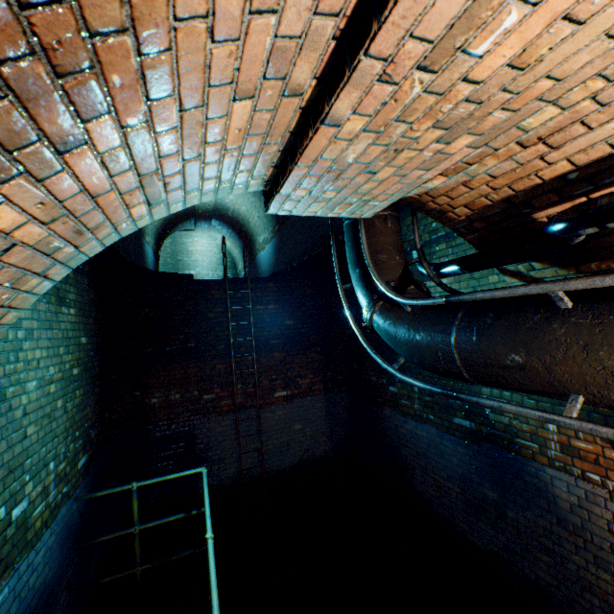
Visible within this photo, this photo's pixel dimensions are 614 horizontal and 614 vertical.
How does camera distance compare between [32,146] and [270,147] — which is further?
[270,147]

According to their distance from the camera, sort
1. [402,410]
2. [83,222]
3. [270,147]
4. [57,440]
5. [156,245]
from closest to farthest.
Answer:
[83,222] < [270,147] < [57,440] < [402,410] < [156,245]

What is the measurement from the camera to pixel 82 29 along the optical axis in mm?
614

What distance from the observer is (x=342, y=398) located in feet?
22.3

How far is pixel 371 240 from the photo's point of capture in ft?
7.97

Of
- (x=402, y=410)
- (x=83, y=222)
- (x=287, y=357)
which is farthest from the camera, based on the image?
(x=287, y=357)

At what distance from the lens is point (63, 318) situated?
11.6ft

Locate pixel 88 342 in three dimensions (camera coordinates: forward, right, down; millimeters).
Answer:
(4324, -3074, 507)

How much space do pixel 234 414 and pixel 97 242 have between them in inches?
210

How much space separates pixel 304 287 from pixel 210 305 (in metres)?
2.06

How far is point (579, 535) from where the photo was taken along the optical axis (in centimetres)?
282

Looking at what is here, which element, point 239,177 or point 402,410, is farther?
point 402,410

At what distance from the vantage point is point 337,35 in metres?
0.92

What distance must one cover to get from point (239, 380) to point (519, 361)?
18.4 ft

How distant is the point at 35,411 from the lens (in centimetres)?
279

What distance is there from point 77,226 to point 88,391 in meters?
3.87

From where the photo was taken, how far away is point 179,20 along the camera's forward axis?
0.70 metres

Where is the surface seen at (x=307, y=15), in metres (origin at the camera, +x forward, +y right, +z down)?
(0.82, 0.00, -0.78)

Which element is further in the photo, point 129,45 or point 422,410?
point 422,410

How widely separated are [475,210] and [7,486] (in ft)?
13.1

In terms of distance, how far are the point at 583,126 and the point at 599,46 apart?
579 millimetres

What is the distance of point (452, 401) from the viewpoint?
4.13 m

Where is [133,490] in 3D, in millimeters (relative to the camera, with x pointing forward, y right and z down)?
(3674, -2072, 2199)
